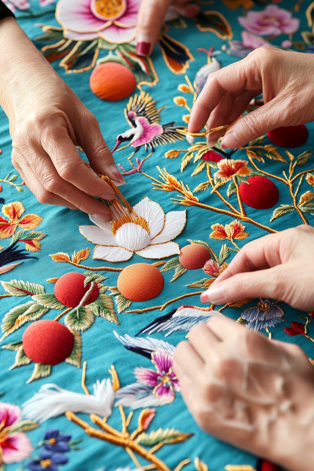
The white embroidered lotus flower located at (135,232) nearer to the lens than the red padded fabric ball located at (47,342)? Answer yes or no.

no

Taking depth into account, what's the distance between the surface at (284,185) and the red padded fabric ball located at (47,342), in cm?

roughly 31.8 cm

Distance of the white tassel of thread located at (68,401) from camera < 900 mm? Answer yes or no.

yes

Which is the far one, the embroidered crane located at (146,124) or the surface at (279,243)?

the embroidered crane located at (146,124)

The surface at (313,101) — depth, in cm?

roughly 49.9 cm

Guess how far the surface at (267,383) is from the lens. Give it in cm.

roughly 34.7 cm

